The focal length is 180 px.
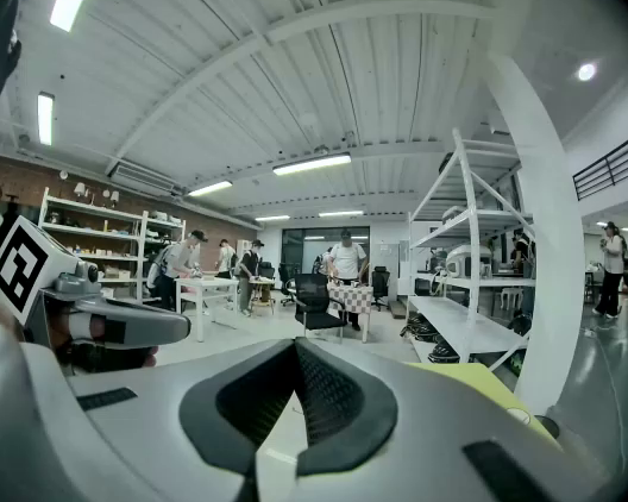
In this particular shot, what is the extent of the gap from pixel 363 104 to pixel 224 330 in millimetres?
3530

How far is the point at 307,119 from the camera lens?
5.303 ft

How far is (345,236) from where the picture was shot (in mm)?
3025

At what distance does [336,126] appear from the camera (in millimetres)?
2044

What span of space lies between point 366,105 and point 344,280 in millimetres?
2511

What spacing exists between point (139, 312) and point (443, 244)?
271.0 cm

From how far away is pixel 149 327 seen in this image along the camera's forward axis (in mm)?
102

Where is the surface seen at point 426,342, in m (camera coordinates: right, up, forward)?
(1.388, -1.098, 1.894)

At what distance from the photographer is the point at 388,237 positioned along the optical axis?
4.90 meters

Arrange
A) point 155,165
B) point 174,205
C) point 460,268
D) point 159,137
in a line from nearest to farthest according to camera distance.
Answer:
1. point 460,268
2. point 159,137
3. point 155,165
4. point 174,205

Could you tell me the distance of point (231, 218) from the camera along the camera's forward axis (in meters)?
4.80

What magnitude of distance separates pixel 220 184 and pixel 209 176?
63.2 cm

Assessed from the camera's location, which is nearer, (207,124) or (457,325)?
(457,325)

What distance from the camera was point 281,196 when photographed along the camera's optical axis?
14.577ft

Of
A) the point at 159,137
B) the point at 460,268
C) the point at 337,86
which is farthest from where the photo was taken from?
the point at 159,137

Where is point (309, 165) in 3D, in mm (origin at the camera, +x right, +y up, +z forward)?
(-44, 1187, 2364)

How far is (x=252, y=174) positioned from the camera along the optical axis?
297.3cm

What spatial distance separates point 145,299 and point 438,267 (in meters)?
4.32

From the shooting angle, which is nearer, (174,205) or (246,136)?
(246,136)

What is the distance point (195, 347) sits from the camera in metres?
1.73

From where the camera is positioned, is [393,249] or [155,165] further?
[393,249]

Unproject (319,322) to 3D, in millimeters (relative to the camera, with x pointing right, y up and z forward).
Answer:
(68, -808, 1938)

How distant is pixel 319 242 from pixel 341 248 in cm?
185.4
